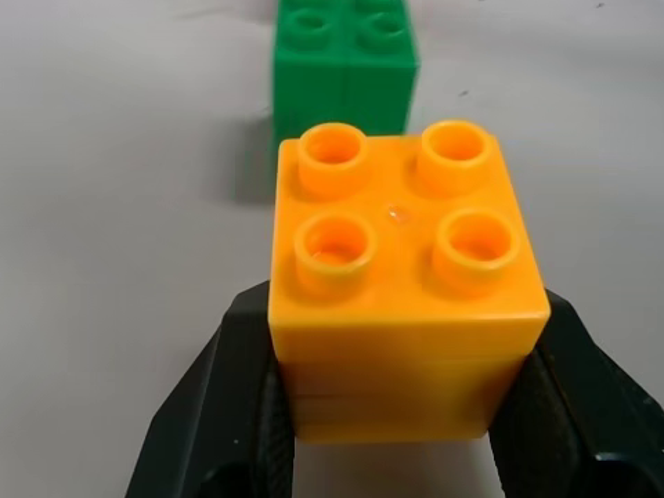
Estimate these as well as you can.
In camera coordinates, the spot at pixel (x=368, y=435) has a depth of 8.4 cm.
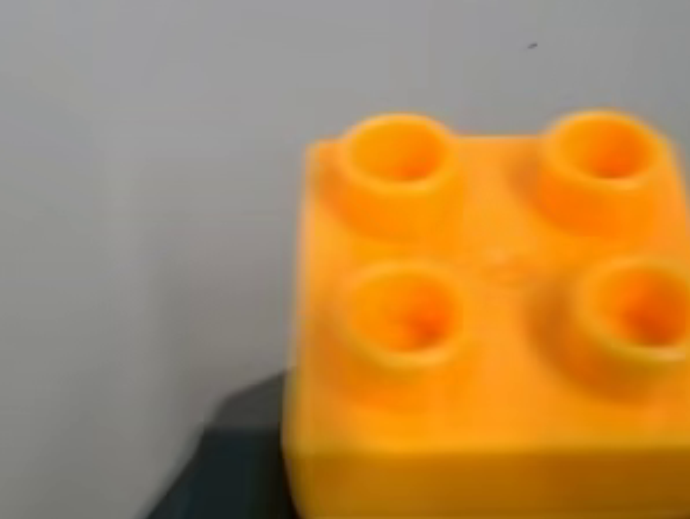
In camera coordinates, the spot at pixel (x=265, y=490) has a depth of 6.9 cm.
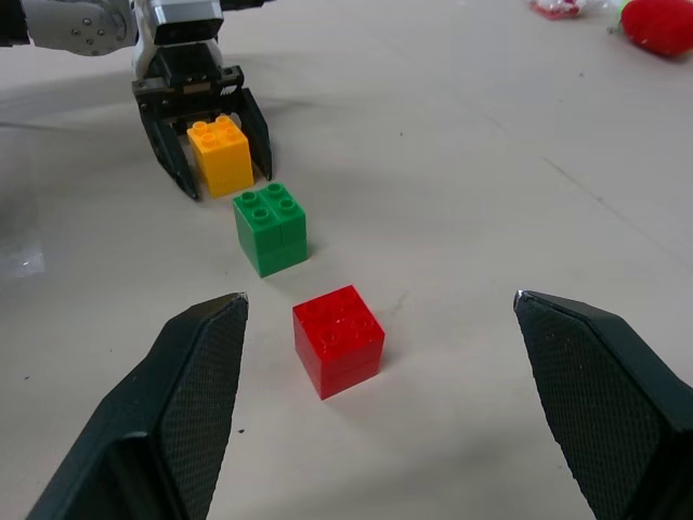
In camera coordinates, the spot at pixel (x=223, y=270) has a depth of 23.9 cm.
